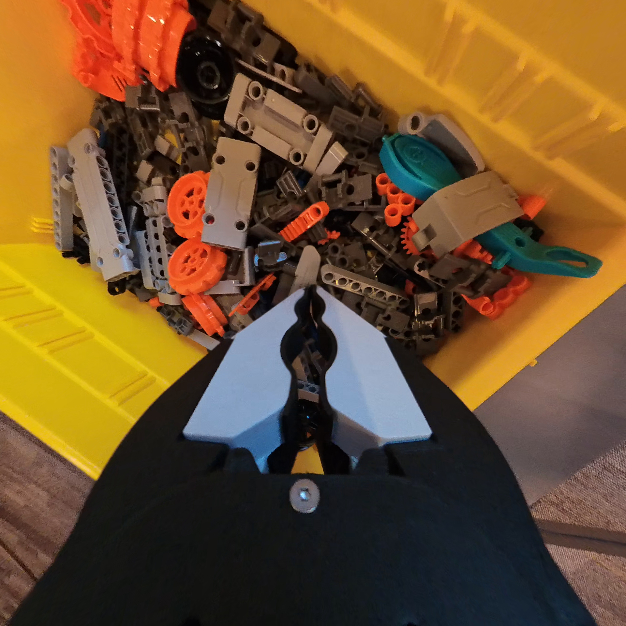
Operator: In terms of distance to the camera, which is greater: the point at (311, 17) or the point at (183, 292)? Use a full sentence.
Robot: As for the point at (311, 17) and the point at (183, 292), the farther away is the point at (183, 292).
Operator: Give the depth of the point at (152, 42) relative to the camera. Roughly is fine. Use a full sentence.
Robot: The picture puts the point at (152, 42) at a depth of 12 centimetres.
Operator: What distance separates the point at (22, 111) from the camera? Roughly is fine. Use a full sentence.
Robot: The camera sees the point at (22, 111) at a depth of 14 centimetres.
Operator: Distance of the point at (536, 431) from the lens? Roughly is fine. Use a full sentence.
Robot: The distance between the lens and the point at (536, 431) is 17 centimetres.
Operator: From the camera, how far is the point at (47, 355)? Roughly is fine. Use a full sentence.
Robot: Along the camera's viewing axis, the point at (47, 355) is 14 centimetres out.
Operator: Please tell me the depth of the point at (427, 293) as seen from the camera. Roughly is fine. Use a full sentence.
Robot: The range from the camera to the point at (427, 293) is 14 centimetres.
